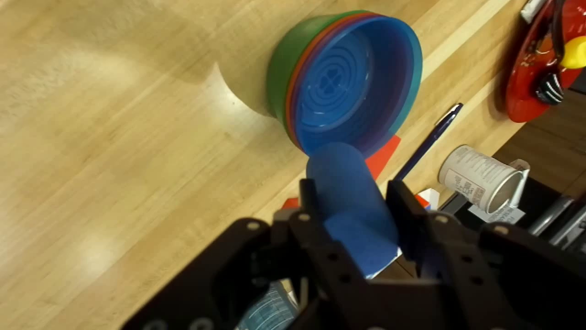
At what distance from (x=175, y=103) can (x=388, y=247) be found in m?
0.182

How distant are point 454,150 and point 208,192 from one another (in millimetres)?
410

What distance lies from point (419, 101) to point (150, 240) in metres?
0.338

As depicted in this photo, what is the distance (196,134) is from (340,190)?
0.157 m

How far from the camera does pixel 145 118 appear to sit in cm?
23.8

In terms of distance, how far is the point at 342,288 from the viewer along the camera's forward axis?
0.271ft

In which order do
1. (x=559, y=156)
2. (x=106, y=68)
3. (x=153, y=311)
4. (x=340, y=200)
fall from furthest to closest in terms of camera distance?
1. (x=559, y=156)
2. (x=106, y=68)
3. (x=340, y=200)
4. (x=153, y=311)

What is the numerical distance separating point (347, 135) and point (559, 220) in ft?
9.452

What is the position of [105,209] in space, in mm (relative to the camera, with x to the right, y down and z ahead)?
(-143, 34, 257)

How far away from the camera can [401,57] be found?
0.866ft

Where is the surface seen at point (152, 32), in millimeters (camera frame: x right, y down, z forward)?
(-90, -84, 214)

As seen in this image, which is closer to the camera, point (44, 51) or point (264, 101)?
point (44, 51)

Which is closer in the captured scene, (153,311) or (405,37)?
(153,311)

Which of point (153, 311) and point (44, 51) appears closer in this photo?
point (153, 311)

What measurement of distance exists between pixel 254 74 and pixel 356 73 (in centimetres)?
8.9

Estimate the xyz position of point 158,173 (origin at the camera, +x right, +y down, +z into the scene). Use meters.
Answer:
(-0.107, 0.007, 0.266)

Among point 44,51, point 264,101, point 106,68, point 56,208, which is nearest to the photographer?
point 44,51

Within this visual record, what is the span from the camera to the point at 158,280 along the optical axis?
0.321m

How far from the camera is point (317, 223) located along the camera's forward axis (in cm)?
12.1

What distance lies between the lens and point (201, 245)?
1.077ft

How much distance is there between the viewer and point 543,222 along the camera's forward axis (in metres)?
2.439

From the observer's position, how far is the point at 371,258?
0.456ft

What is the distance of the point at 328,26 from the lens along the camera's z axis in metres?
0.220
